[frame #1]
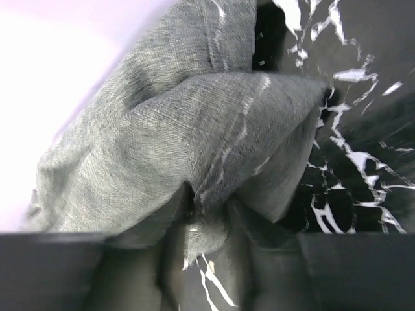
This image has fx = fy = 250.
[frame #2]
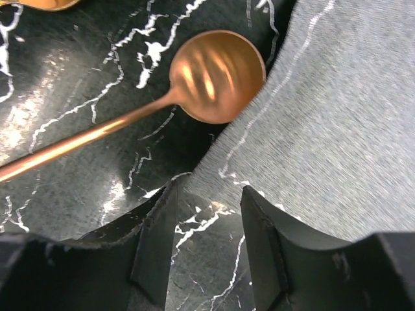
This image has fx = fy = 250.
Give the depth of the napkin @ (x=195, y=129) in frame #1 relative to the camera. 12.8 centimetres
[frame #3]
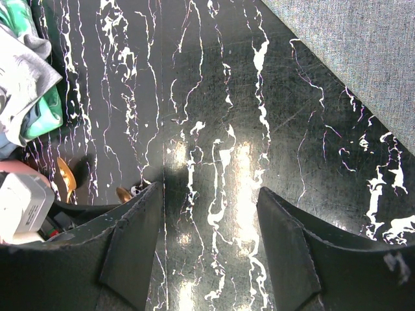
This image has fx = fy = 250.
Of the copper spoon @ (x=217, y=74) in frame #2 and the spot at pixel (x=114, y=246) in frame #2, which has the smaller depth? the spot at pixel (x=114, y=246) in frame #2
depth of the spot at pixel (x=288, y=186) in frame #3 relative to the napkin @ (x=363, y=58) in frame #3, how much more 5.1 centimetres
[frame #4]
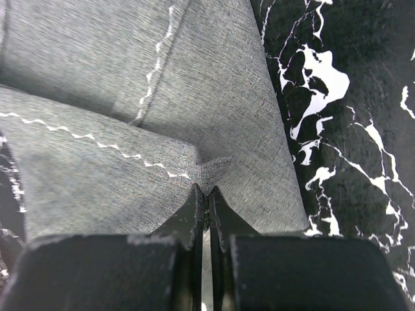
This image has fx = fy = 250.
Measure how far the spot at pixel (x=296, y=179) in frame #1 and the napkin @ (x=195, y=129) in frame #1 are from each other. 5.7 centimetres
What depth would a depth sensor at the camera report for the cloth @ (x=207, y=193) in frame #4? 13.1 centimetres
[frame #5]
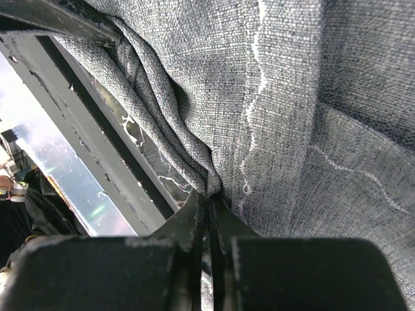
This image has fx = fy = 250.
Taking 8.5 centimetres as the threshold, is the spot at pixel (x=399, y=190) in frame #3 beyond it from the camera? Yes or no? yes
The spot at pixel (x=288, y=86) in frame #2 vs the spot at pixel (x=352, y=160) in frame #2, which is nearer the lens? the spot at pixel (x=288, y=86) in frame #2
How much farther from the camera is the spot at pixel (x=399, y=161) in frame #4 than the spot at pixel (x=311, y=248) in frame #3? 8.7 centimetres
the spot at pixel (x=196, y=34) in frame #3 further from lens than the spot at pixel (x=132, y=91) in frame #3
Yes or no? no
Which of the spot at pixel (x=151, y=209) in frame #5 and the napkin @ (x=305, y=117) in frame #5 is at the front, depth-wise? the napkin @ (x=305, y=117) in frame #5
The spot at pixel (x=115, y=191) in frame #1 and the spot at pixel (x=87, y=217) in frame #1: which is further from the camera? the spot at pixel (x=87, y=217) in frame #1
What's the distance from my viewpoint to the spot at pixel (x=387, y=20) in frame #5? 6.9 centimetres
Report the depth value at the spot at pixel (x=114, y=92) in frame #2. 14.0 centimetres
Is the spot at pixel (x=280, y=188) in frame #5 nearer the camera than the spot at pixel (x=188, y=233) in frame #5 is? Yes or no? no
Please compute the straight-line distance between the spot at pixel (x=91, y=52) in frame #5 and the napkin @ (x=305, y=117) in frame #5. 9.8 centimetres
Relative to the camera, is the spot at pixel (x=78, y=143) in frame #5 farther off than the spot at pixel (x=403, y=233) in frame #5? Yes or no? yes
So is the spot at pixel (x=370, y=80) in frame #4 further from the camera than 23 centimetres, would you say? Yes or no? no
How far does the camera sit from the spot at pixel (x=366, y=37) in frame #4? 14.4 centimetres
